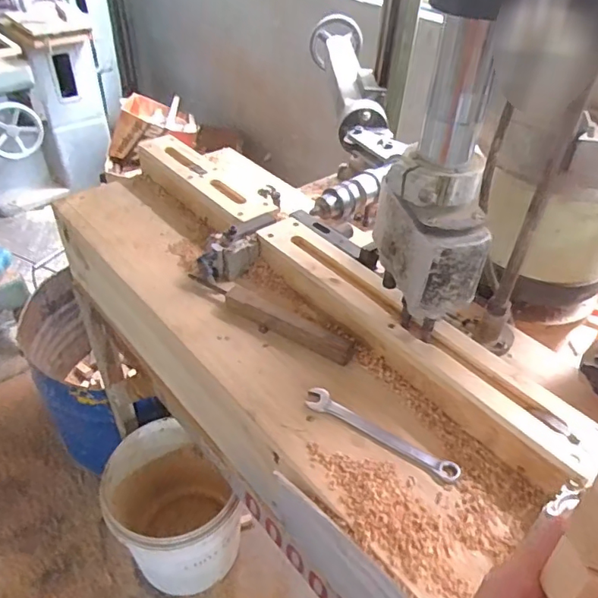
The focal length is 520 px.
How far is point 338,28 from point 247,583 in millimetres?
1496

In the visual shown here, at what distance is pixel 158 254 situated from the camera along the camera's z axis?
0.760 meters

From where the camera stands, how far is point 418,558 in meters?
0.447

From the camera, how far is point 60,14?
7.882ft

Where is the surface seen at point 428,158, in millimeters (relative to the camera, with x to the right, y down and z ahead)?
(114, -123, 460)

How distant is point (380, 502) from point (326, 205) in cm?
46.8

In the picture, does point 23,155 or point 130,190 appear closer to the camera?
point 130,190

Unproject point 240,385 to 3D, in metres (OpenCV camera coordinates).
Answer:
(-0.067, 0.099, 0.590)

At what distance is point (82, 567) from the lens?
1.302 m

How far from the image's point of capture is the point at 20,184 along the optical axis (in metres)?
2.488

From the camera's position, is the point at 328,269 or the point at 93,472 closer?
the point at 328,269

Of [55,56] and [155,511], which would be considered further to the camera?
[55,56]

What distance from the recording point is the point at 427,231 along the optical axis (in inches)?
18.04

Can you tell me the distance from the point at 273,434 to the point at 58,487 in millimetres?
1177

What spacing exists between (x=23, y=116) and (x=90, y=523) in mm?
1821

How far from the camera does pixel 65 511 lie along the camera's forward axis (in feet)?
4.619

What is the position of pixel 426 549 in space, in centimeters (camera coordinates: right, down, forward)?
(11.3, 22.1, 45.3)

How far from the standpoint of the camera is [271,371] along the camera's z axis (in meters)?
0.612

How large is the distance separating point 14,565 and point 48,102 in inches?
80.99

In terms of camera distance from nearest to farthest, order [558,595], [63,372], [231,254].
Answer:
[558,595], [231,254], [63,372]

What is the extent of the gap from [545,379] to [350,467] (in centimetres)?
26.5

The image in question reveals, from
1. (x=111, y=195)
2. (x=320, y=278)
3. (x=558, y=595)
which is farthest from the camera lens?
(x=111, y=195)

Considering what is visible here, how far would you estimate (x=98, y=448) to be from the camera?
141.4 centimetres
